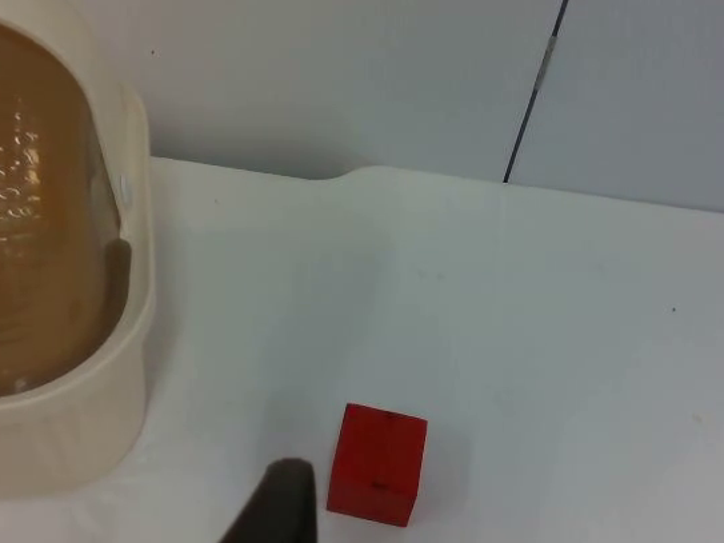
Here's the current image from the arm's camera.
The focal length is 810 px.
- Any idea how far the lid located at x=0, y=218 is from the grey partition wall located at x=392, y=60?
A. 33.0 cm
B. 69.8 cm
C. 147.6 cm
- A.
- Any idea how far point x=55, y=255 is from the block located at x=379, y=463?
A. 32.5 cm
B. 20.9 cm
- B.
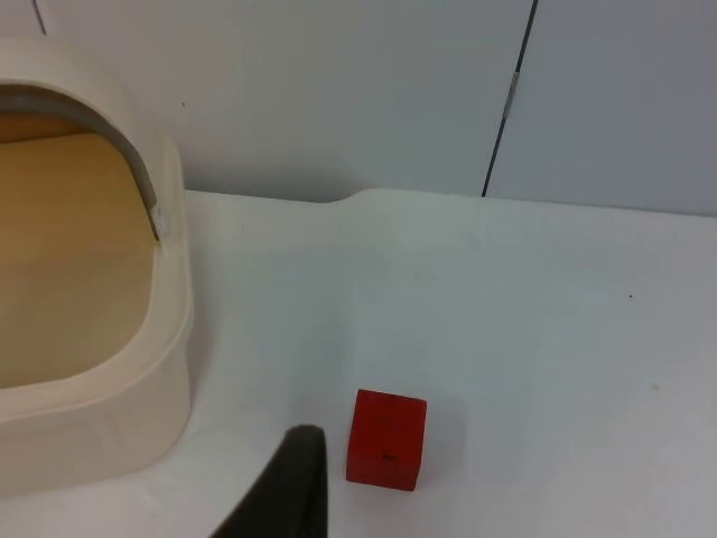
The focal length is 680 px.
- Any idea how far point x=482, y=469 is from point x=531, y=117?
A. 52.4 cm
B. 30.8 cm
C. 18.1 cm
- B.
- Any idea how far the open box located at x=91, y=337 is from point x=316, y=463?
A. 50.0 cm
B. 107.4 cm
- A.
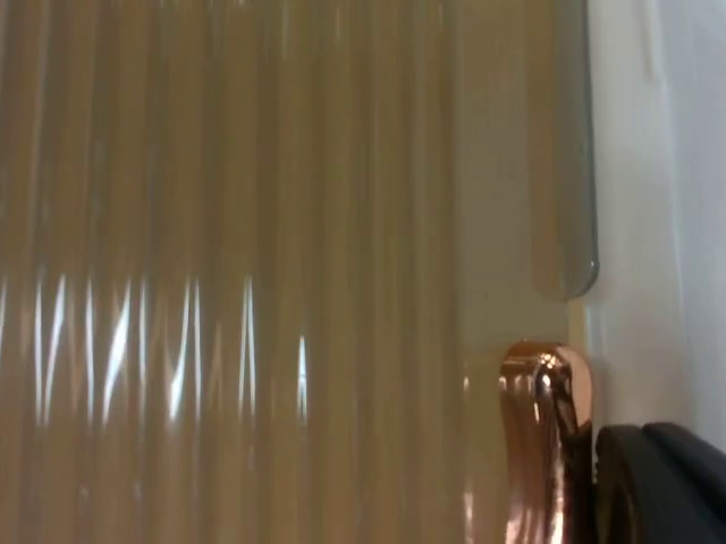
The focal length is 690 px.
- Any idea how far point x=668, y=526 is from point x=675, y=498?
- 0.7 cm
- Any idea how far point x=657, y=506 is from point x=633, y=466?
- 1.0 cm
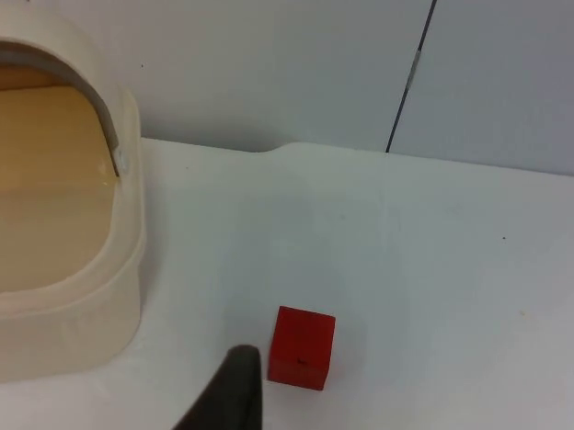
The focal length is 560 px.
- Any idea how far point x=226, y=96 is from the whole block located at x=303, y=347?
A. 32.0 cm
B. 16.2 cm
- A.
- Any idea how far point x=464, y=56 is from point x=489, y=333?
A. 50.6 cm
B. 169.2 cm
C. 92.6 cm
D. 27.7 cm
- D.
